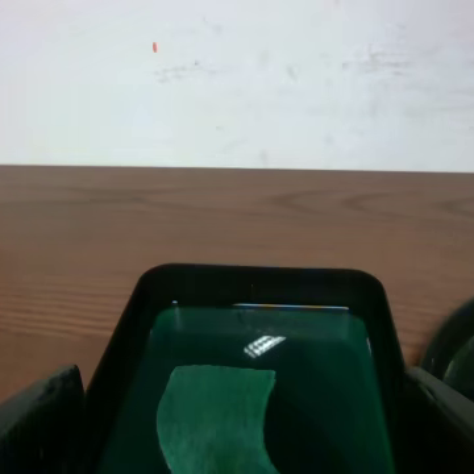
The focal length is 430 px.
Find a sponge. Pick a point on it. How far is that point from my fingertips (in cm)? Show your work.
Where the fingertips would meet: at (235, 388), depth: about 9.5 cm
Sponge: at (217, 415), depth: about 24.2 cm
Forward = object depth - fingertip depth = 24.2 - 9.5 = 14.7 cm
Right of the fingertips: about -1.2 cm
Down from the fingertips: about 6.7 cm
Total distance = sqrt(forward^2 + right^2 + down^2) = sqrt(14.7^2 + (-1.2)^2 + 6.7^2) = 16.2 cm
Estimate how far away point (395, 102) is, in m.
0.538
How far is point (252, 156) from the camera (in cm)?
59.9
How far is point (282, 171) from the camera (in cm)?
60.6
